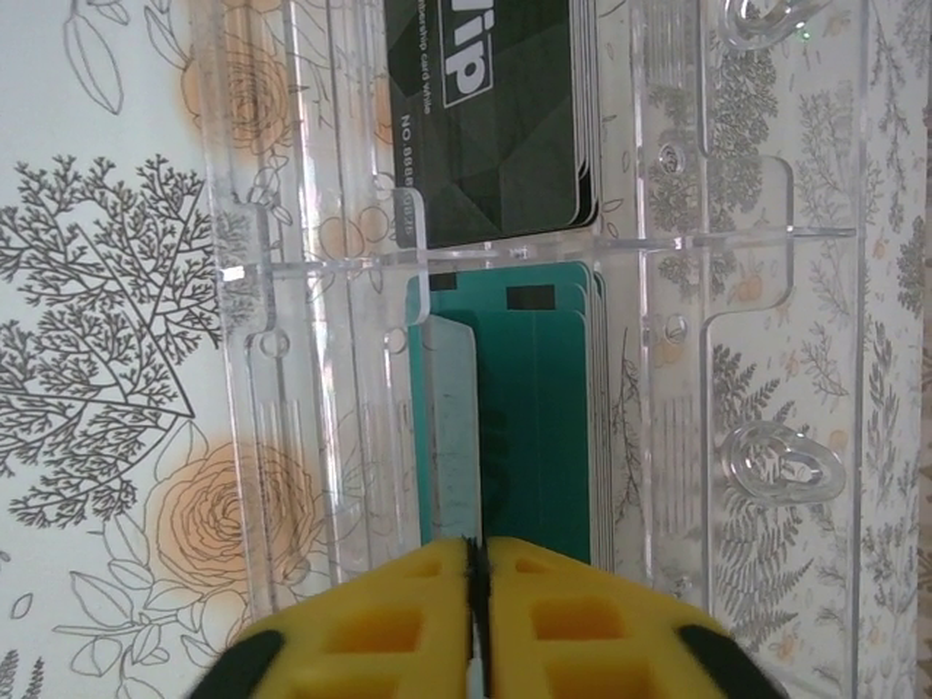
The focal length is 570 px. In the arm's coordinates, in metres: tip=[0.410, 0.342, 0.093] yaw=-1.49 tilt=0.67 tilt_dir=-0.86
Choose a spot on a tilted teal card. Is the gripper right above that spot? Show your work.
Tilted teal card: at (455, 439)
Spot straight below the gripper: (327, 466)
Offset right in the picture ≈ 0.004 m
Offset up in the picture ≈ 0.018 m
Picture right, in the arm's axes = (cos(yaw), sin(yaw)) = (cos(-1.49), sin(-1.49)) = (0.081, -0.997)
Picture up, in the arm's axes = (-sin(yaw), cos(yaw)) = (0.997, 0.081)
Move = offset right × picture right + offset up × picture up = 0.004 × (0.081, -0.997) + 0.018 × (0.997, 0.081) = (0.018, -0.003) m
New position = tip + move = (0.410, 0.342) + (0.018, -0.003) = (0.428, 0.339) m
Length of the move = √(0.018² + (-0.003)²) = 0.018 m
Lined up (within 0.02 m)? 0.018 < 0.02, so yes
